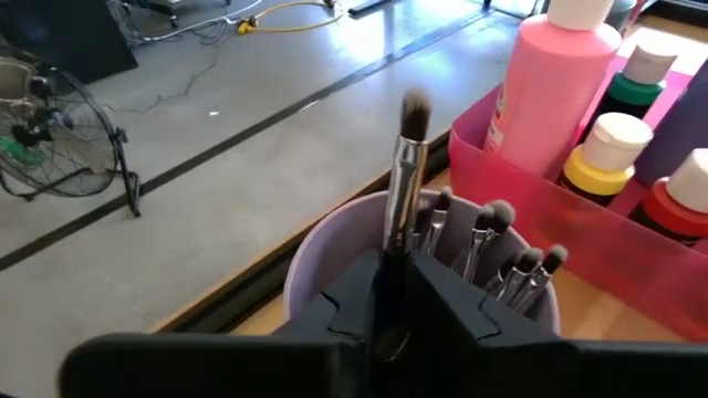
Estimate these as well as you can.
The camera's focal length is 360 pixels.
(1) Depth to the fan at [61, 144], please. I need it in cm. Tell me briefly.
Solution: Somewhere near 135 centimeters.
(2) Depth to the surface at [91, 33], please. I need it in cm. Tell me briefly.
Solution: Somewhere near 195 centimeters.
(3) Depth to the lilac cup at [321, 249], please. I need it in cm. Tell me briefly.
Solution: Somewhere near 12 centimeters.
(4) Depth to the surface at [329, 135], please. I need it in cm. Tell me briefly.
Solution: Somewhere near 168 centimeters.
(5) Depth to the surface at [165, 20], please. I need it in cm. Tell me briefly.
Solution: Somewhere near 251 centimeters.
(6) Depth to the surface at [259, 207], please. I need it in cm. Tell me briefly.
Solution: Somewhere near 140 centimeters.
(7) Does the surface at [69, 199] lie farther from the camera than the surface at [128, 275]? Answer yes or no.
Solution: Yes.
